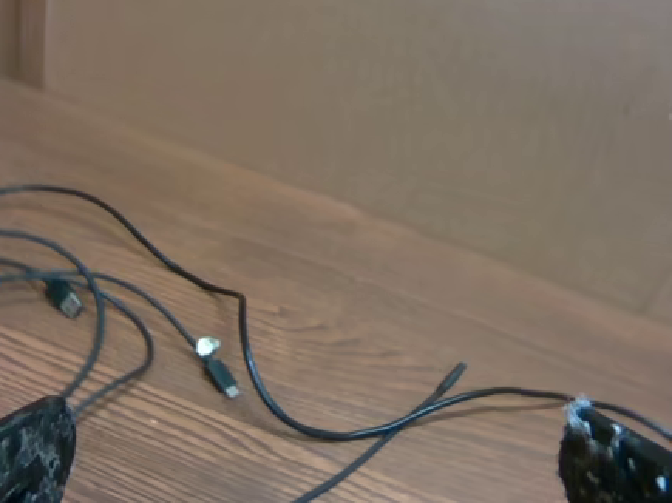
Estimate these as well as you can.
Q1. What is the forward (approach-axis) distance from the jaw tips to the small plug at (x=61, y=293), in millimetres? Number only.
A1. 217

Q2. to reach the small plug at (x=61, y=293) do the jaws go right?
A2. No.

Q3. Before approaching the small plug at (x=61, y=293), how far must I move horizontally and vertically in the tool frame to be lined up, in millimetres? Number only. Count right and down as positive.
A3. -176, 101

